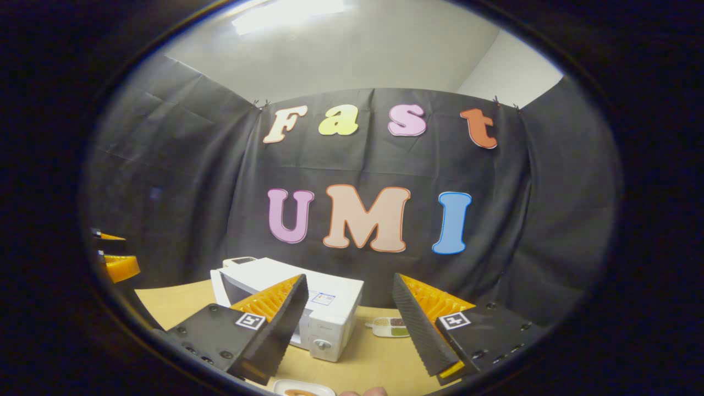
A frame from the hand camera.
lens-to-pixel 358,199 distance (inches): 32
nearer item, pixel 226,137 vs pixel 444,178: pixel 444,178
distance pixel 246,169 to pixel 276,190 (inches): 12
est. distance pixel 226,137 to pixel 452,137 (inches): 53
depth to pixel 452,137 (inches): 29
